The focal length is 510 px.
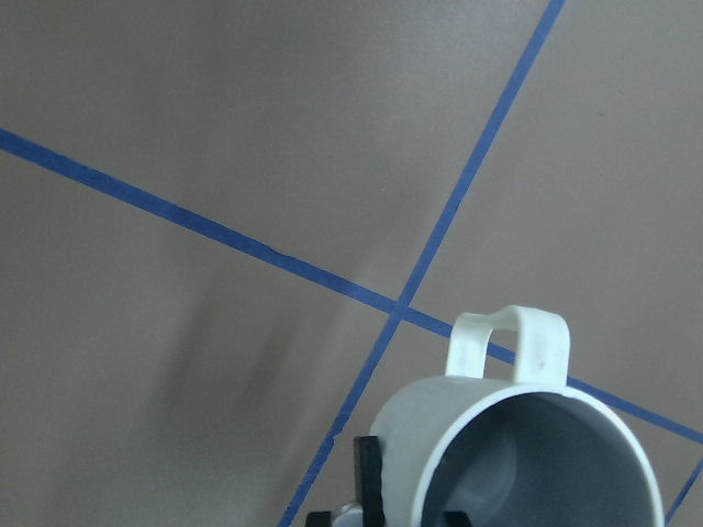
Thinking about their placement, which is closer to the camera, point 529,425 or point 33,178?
point 529,425

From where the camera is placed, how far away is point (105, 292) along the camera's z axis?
29.2cm

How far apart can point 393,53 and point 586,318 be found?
0.254 meters

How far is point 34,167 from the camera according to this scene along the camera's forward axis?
0.869 feet

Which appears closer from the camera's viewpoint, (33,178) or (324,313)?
(33,178)

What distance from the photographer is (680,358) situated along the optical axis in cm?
44.9

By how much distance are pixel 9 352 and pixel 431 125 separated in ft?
0.923

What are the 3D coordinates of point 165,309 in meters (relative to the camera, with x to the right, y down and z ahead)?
(-0.111, 0.026, 0.304)

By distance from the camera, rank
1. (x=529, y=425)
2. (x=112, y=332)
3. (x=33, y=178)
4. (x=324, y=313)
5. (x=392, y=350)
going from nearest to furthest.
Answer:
(x=529, y=425), (x=33, y=178), (x=112, y=332), (x=324, y=313), (x=392, y=350)

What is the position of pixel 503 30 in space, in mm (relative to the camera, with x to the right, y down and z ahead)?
(95, -148, 320)

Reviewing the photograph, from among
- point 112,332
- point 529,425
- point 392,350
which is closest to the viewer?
point 529,425

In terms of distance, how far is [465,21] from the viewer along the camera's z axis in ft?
1.021

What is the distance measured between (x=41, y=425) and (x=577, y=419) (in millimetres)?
292

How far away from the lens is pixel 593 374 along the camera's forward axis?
42.3cm

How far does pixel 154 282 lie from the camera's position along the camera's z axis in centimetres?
29.8

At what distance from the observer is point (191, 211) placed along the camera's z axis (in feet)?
0.966

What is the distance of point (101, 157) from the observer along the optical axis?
0.896 feet

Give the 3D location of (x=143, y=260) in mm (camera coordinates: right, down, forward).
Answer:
(-120, -3, 293)

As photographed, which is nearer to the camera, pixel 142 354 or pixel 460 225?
pixel 142 354

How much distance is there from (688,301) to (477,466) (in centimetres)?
32.5

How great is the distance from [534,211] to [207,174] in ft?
0.737

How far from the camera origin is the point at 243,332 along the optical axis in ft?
1.059

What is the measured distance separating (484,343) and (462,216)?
5.91 inches
